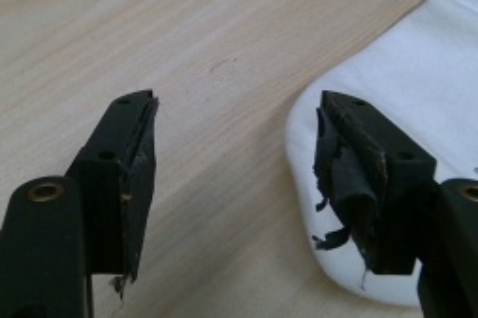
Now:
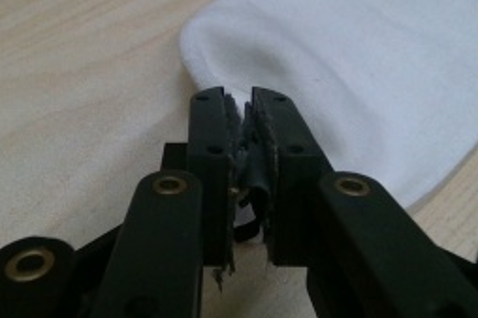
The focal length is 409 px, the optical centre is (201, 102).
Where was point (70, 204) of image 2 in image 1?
[78, 33]
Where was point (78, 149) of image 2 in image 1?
[83, 5]
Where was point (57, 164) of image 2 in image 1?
[69, 12]
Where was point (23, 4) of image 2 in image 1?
out of view
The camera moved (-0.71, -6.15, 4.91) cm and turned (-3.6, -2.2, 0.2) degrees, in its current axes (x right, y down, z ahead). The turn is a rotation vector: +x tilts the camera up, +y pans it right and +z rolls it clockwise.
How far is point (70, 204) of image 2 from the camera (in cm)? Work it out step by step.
In image 1: (78, 33)
Lens distortion: small
Corrected for the turn = (78, 33) rotated by (3.6, 2.2, -0.2) degrees = (93, 8)
Shift in y = 8 - 204 = -196 px
Pixels from centre = 8 - 102 = -94 px
Depth = (focal length × move down - pixels from centre × move ahead) / shift = (409 × (-6.15) - (-94) × 4.91) / (-196) = (-2515.35 - (-461.54)) / (-196) = -2053.81 / (-196) = 10.5 cm
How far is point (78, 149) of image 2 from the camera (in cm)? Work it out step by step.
In image 1: (83, 5)
Lens distortion: small
Corrected for the turn = (83, 5) rotated by (3.6, 2.2, -0.2) degrees = (98, -21)
Shift in y = -21 - 149 = -170 px
Pixels from centre = -21 - 102 = -123 px
Depth = (focal length × move down - pixels from centre × move ahead) / shift = (409 × (-6.15) - (-123) × 4.91) / (-170) = (-2515.35 - (-603.93)) / (-170) = -1911.42 / (-170) = 11.2 cm
